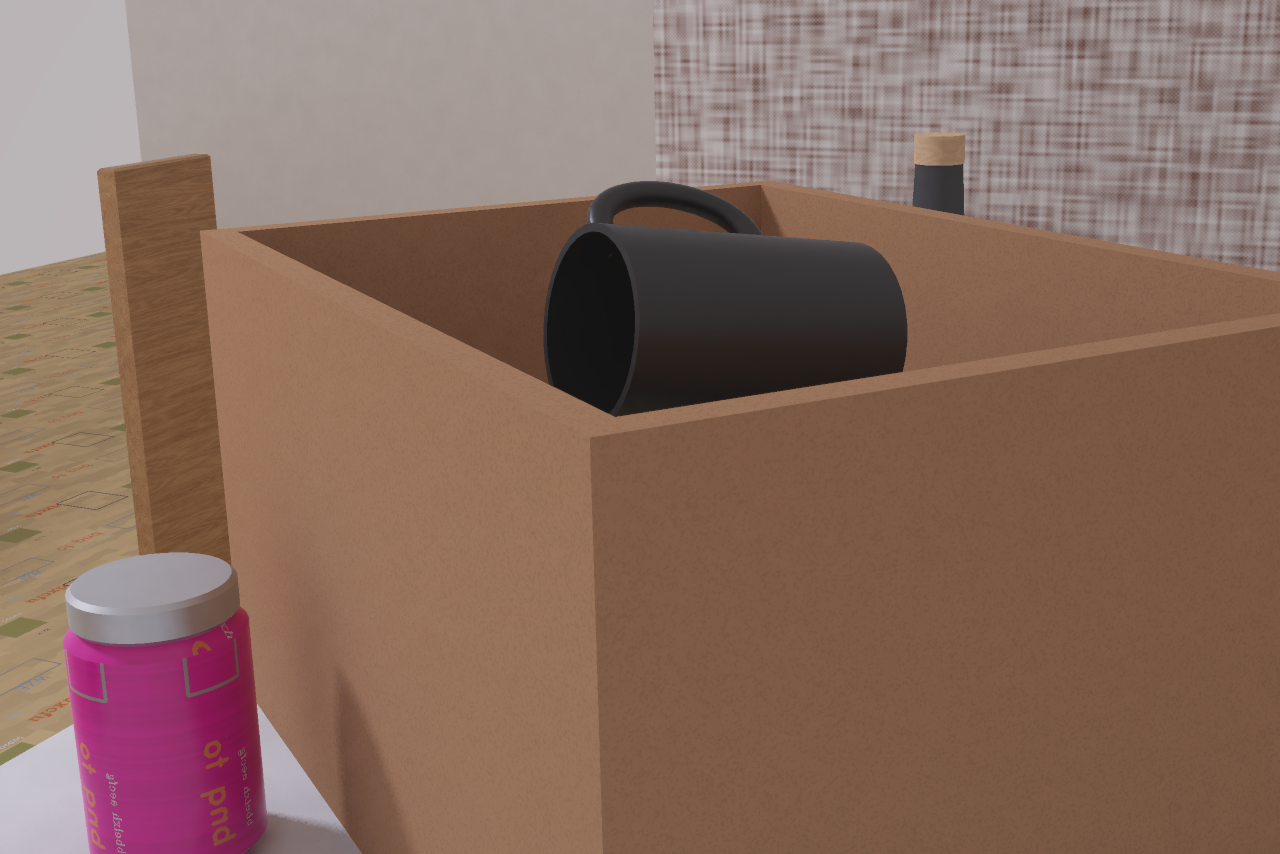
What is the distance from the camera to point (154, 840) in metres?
0.599

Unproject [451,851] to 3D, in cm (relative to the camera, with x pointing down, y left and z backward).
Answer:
(13.8, 6.1, -52.5)

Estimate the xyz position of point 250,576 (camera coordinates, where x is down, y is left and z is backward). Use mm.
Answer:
(68, 177, -734)

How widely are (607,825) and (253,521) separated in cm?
34.8

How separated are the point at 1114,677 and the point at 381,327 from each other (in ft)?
0.818

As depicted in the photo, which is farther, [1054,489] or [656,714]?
[1054,489]

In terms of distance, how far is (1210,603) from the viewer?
0.498 metres

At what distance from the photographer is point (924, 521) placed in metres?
0.437

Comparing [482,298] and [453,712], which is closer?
[453,712]

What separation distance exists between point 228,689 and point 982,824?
0.284 m

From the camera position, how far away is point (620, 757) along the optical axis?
40.8 centimetres

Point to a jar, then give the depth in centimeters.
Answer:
[165,707], 58.6 centimeters

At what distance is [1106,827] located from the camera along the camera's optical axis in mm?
499

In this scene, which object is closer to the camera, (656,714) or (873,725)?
(656,714)

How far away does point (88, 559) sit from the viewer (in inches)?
121.69

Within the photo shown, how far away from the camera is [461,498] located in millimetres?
468

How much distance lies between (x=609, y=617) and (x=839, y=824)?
10.2cm

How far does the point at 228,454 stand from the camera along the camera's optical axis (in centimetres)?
73.9
